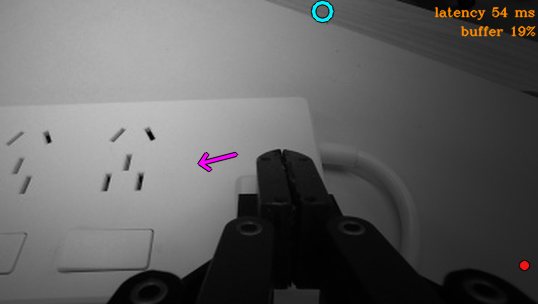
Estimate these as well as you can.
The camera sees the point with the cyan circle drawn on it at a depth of twenty-seven centimetres.
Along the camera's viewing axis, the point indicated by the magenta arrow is twelve centimetres out.
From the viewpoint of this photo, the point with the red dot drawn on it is thirteen centimetres away.
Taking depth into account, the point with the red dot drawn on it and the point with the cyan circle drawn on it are twenty-two centimetres apart.
